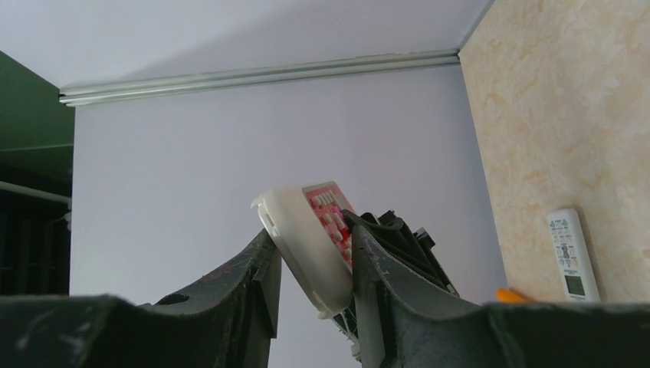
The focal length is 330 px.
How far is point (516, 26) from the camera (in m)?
0.55
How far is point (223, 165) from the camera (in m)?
0.77
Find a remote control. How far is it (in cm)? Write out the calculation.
Pixel: (569, 249)
Endpoints: (557, 261), (587, 253)
Size in pixels = sqrt((587 - 557)**2 + (261 - 253)**2) = 31 px
Actual size ~ 4.1 cm
Distance = focal length * actual size / size in pixels = 330 * 4.1 / 31 = 43.6 cm
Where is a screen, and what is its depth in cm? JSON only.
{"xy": [575, 286], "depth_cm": 44.9}
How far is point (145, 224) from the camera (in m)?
0.74
